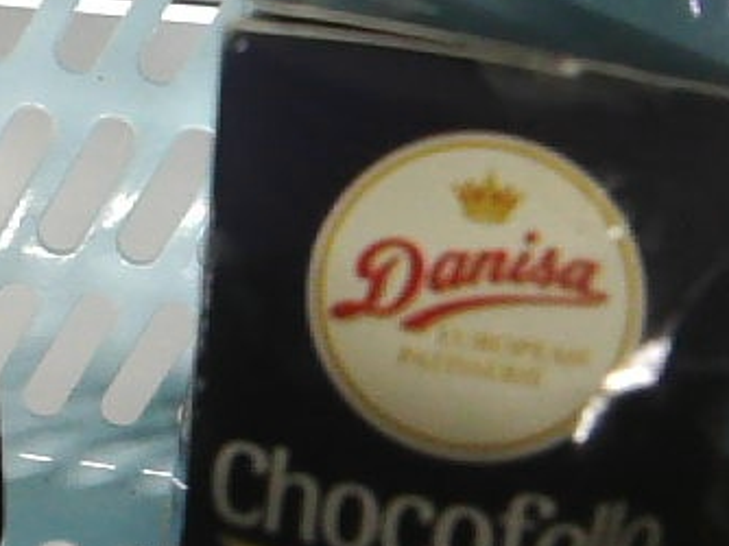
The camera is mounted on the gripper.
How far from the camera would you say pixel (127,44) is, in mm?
216 mm or so.
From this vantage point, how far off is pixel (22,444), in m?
About 0.244 m.
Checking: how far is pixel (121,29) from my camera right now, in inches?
That's 8.4 in.
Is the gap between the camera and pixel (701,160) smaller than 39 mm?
no
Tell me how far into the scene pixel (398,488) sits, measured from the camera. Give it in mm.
Maybe 82 mm.
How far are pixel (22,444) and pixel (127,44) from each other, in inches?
Approximately 3.8 in.
